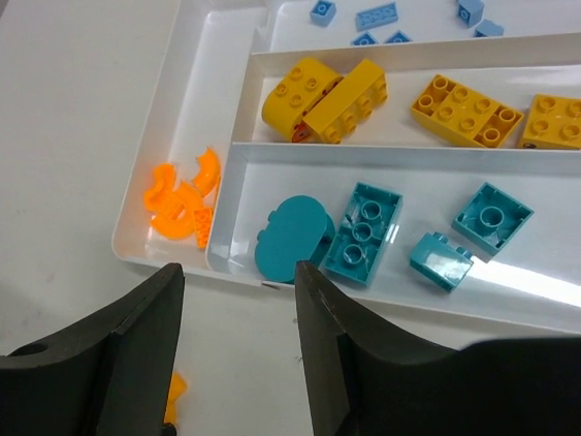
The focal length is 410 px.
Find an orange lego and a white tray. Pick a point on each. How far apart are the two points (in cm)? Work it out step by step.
Orange lego: at (554, 117), depth ≈ 24.9 cm
White tray: at (233, 16), depth ≈ 39.4 cm
Offset in the image plane ≈ 24.5 cm
Depth offset = 39.4 - 24.9 = 14.5 cm
Total distance = sqrt(offset in the image plane^2 + depth offset^2) = sqrt(24.5^2 + 14.5^2) = 28.5 cm
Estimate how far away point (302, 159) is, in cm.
31.8
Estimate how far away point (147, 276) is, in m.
0.356
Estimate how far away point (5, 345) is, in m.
0.396
